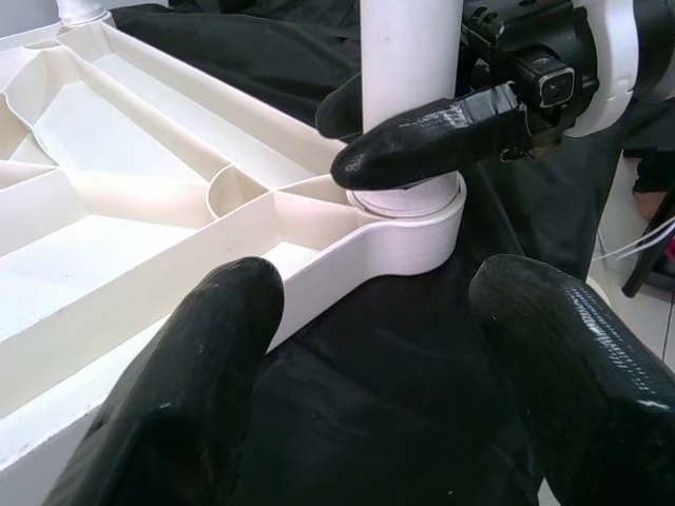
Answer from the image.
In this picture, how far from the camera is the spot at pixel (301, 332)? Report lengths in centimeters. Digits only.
18.2

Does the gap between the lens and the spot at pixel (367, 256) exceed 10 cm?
yep

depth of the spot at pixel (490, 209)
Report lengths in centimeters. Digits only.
22.9

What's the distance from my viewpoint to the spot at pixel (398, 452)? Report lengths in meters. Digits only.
0.143

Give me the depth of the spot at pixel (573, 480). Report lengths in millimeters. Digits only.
62

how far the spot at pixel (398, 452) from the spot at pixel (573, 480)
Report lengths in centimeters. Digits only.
9.0

